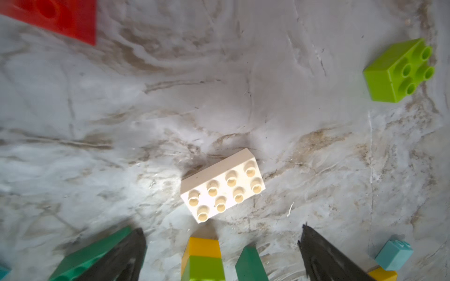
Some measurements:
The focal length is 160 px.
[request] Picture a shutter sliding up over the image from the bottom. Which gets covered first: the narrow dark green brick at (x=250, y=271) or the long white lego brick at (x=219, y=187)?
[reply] the narrow dark green brick
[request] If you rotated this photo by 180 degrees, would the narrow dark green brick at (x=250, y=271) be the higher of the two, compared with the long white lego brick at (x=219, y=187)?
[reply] yes
